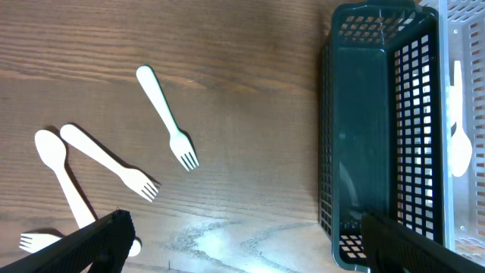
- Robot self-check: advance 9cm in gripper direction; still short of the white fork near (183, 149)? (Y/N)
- Y.
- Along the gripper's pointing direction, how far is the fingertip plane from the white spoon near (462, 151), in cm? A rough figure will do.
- Along where the gripper points, the separation between its tips and the white spoon near (462, 151) is 24cm.
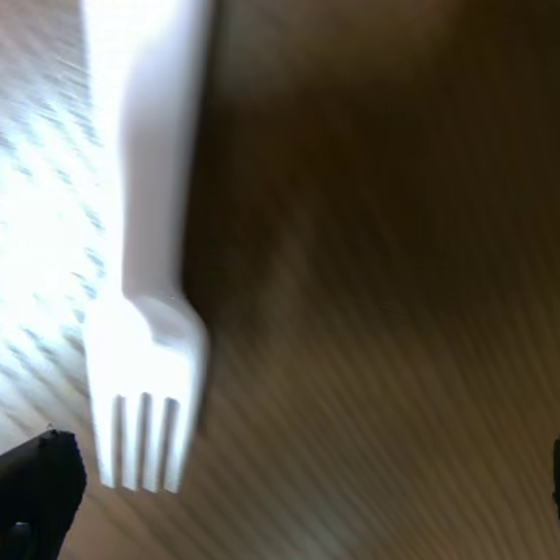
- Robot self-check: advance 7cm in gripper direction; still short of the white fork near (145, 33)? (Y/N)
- N.
